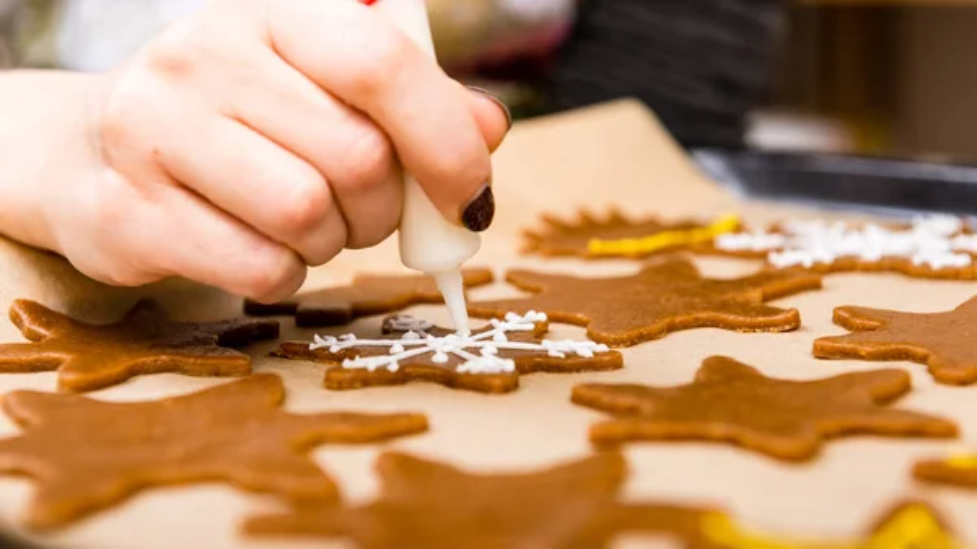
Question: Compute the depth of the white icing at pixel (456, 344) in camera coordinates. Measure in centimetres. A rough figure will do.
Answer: roughly 43cm

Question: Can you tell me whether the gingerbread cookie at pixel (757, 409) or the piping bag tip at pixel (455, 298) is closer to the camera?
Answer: the gingerbread cookie

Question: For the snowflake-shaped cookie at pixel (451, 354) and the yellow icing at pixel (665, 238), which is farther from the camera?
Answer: the yellow icing

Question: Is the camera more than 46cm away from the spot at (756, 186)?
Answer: yes

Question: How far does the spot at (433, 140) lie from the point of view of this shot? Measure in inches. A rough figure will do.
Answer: roughly 16in

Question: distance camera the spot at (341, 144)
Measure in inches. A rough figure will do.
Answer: roughly 16in

